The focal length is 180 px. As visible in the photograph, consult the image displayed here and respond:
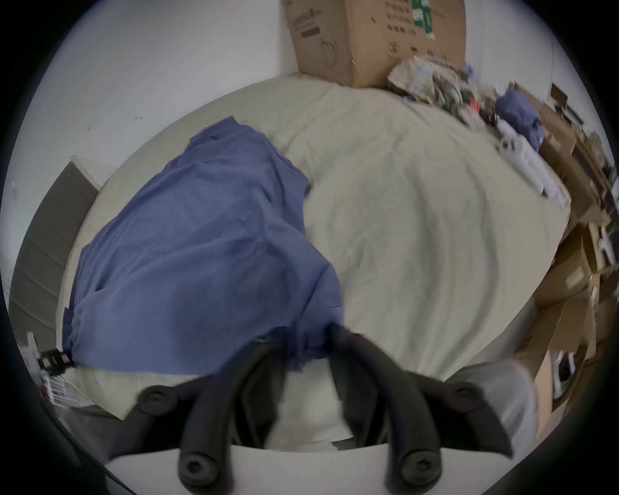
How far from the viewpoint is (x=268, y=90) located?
0.494 meters

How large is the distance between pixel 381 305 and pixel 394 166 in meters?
0.166

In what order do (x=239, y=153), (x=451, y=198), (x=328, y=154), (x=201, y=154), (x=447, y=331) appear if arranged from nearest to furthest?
1. (x=447, y=331)
2. (x=451, y=198)
3. (x=328, y=154)
4. (x=239, y=153)
5. (x=201, y=154)

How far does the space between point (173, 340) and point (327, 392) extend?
7.25 inches

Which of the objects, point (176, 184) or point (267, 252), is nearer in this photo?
point (267, 252)

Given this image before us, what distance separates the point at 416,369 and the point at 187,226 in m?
0.325

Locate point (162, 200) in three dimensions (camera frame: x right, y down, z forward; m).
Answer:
(-0.298, -0.096, 0.285)

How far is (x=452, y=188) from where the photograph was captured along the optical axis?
0.556ft

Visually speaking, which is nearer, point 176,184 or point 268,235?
point 268,235

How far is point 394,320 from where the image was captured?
12.2cm

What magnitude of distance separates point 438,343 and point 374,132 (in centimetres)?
28.6

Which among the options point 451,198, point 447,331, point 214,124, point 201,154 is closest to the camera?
point 447,331

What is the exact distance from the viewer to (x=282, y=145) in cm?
24.7

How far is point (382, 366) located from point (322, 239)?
0.113m

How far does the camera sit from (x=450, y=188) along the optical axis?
17.0 centimetres

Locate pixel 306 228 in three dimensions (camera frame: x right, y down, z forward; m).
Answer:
(-0.003, -0.019, 0.177)

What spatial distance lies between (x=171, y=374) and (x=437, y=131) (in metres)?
0.551

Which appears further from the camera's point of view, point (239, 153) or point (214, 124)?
point (214, 124)

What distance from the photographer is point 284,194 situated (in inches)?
9.05

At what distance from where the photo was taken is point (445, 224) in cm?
15.0

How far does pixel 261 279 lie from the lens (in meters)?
0.189

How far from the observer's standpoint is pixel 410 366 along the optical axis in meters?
0.103

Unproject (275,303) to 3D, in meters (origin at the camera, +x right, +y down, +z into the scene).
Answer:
(-0.034, 0.055, 0.176)
